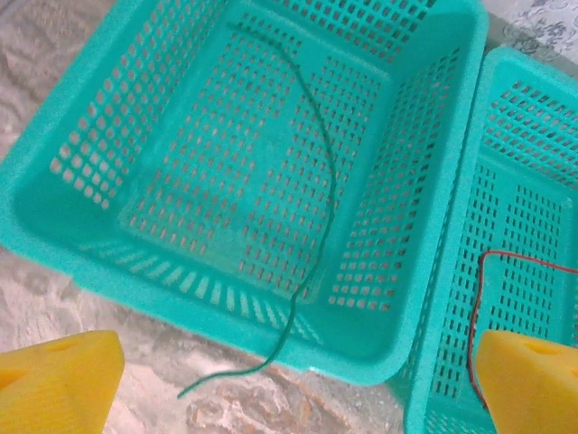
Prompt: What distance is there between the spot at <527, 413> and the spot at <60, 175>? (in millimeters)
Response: 251 millimeters

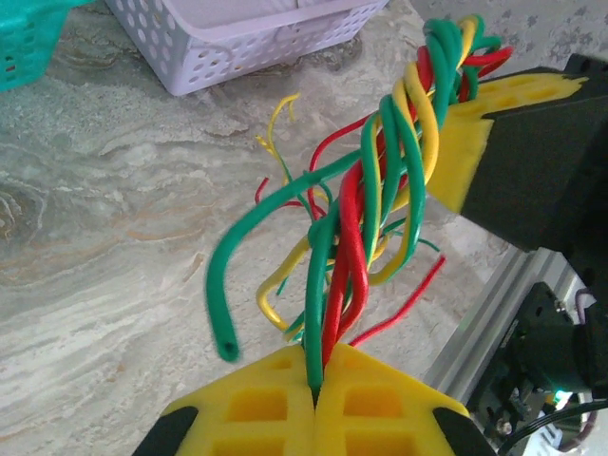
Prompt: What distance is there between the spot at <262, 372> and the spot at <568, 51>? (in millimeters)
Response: 611 millimeters

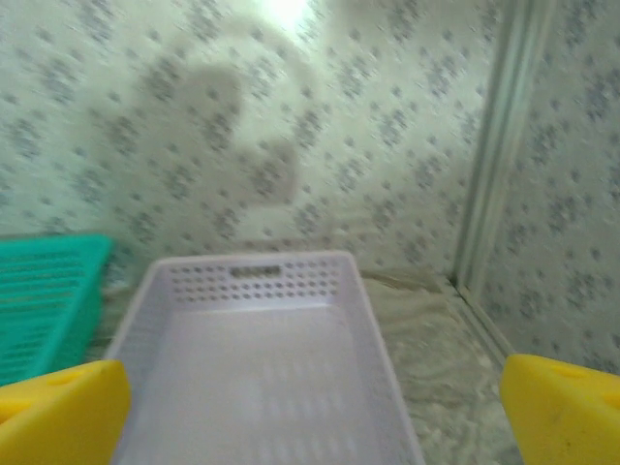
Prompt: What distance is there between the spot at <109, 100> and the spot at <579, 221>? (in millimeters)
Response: 552 millimeters

